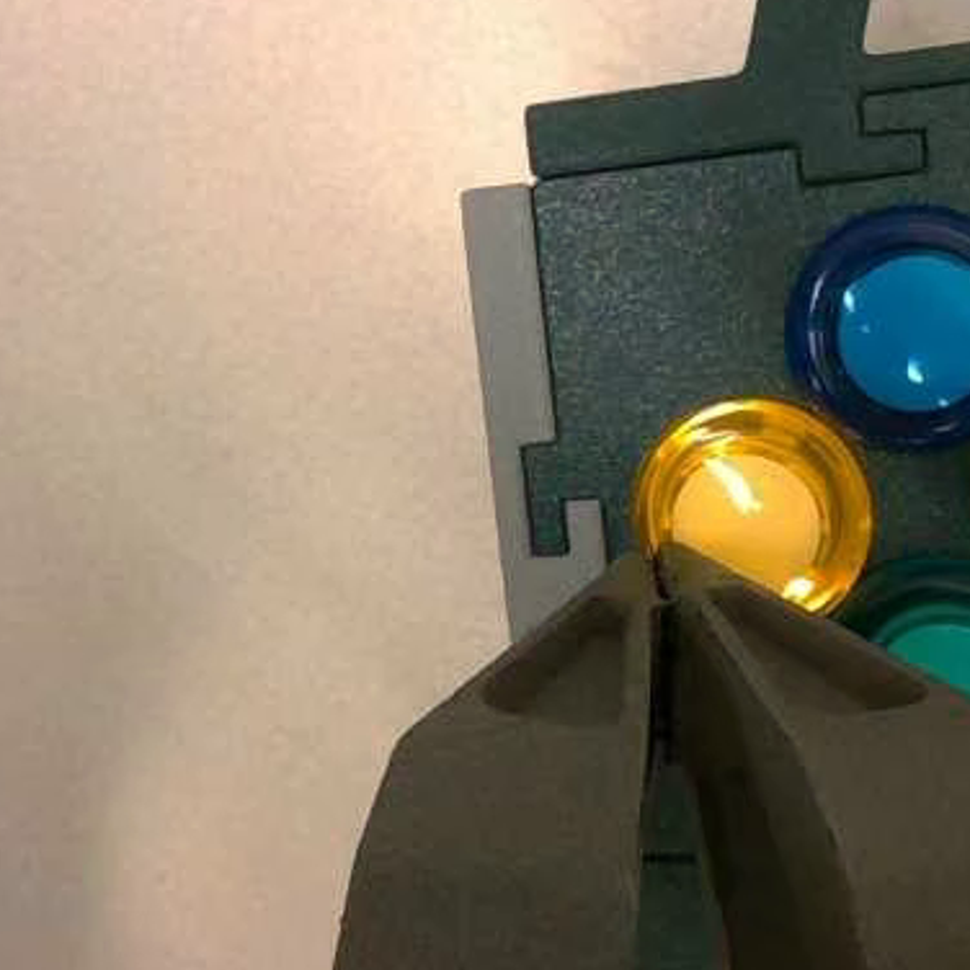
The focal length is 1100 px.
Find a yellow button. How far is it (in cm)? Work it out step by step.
Pixel: (754, 501)
Opposite edges: (649, 451), (872, 533)
Apparent size = √((872 − 649)² + (533 − 451)²) = 238 px
Physical size ≈ 3.2 cm
Distance from the camera = focal length × physical size ÷ apparent size = 1100 × 3.2 ÷ 238 = 14.8 cm
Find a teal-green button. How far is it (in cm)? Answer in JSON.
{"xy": [960, 648], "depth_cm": 14.4}
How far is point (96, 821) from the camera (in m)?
0.275
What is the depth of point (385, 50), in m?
0.244
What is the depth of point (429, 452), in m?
0.251
